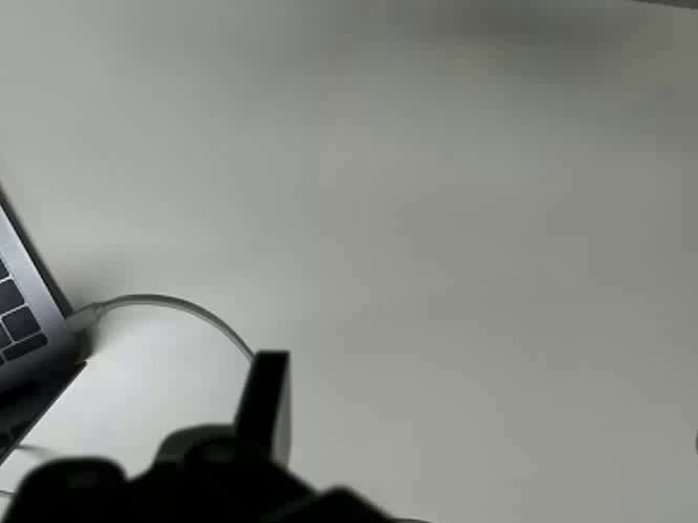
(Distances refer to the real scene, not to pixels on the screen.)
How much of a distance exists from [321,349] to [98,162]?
0.601 ft

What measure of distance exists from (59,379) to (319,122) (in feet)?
0.735

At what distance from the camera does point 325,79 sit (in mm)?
484

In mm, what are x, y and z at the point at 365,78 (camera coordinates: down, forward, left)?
(-114, 488, -11)

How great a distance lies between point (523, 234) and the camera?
0.525 meters

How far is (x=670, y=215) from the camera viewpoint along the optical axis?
54.1cm

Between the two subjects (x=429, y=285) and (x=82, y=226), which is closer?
(x=82, y=226)

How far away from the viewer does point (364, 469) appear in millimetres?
534

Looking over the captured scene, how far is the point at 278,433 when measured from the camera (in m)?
0.132

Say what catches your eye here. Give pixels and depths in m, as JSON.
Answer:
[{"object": "thin lead", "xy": [158, 299], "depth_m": 0.487}]

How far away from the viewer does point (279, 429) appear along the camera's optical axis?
132 millimetres

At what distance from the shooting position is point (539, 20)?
19.74 inches

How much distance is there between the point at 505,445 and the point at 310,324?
0.171 metres

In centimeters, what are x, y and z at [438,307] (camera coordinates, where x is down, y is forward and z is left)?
(3.2, 52.3, -6.1)

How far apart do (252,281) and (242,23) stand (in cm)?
15.8

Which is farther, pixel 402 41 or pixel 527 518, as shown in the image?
pixel 527 518

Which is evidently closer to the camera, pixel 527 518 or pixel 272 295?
pixel 272 295

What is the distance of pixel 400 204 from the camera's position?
50.6cm
